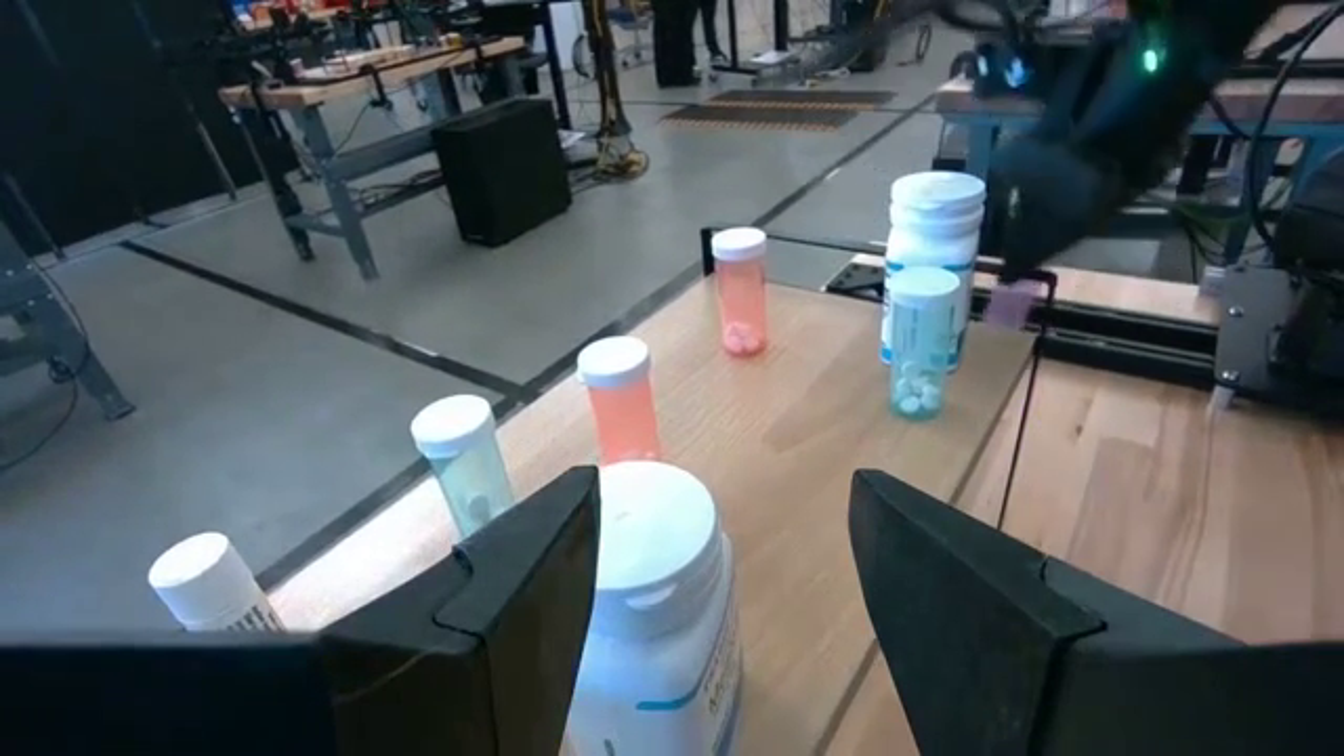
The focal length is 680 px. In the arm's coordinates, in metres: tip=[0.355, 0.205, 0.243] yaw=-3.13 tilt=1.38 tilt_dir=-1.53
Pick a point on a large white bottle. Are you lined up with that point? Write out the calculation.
Large white bottle: pixel (654, 599)
Going straight down, the gripper lands: below the picture
Gap right in the picture: about -0.019 m
Gap up in the picture: about 0.008 m
Picture right, in the arm's axes = (cos(yaw), sin(yaw)) = (cos(-3.13), sin(-3.13)) = (-1.000, -0.012)
Picture up, in the arm's axes = (-sin(yaw), cos(yaw)) = (0.012, -1.000)
Move = gap right * picture right + gap up * picture up = -0.019 * (-1.000, -0.012) + 0.008 * (0.012, -1.000) = (0.019, -0.008) m
New position = tip + move = (0.355, 0.205) + (0.019, -0.008) = (0.374, 0.197) m
Distance to move = sqrt(0.019^2 + (-0.008)^2) = 0.021 m
Lined up (within 0.02 m)? 0.021 >= 0.02, so no
